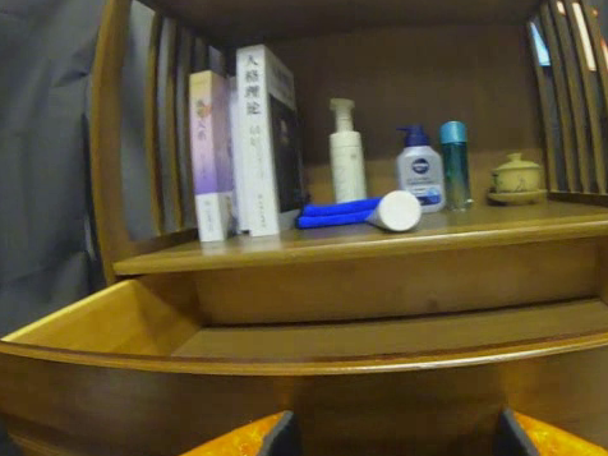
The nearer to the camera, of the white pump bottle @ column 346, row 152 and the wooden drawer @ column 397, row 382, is the wooden drawer.
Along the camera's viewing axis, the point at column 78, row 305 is 0.331 m out.
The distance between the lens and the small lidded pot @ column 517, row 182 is 0.536 m.
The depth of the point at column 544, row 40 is 0.503 m.
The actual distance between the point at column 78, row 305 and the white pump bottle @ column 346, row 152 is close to 0.420 m.
